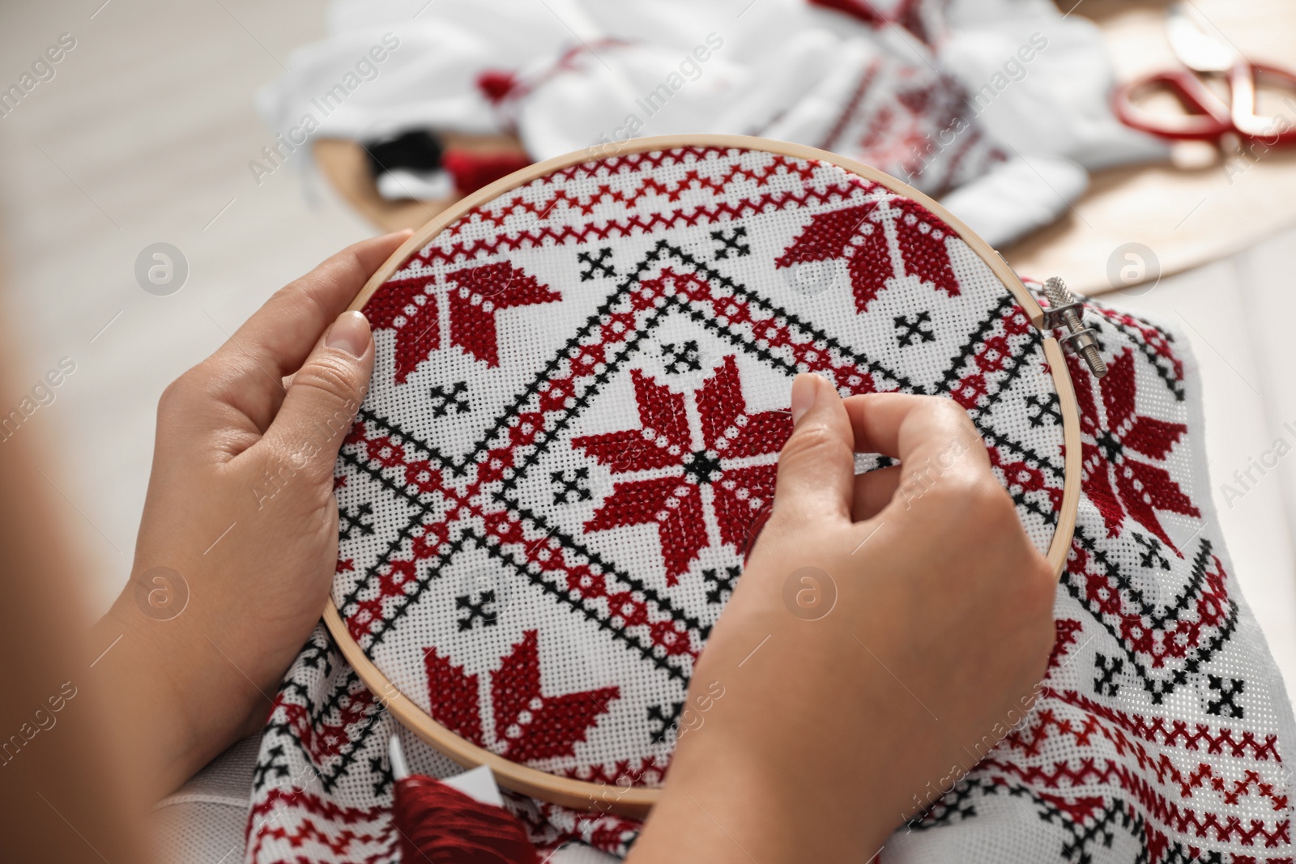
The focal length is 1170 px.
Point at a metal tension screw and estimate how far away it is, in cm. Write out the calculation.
Position in the image: (1072, 323)
Edge pixels: (1047, 280), (1102, 376)
Size in pixels = √((1102 − 1047)² + (376 − 280)²) = 111 px
Physical size ≈ 3.0 cm
Distance from the camera = focal length × physical size / size in pixels = 1170 × 3.0 / 111 = 31.6 cm
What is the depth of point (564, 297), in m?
0.32
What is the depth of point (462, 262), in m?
0.33
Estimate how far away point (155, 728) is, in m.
0.30
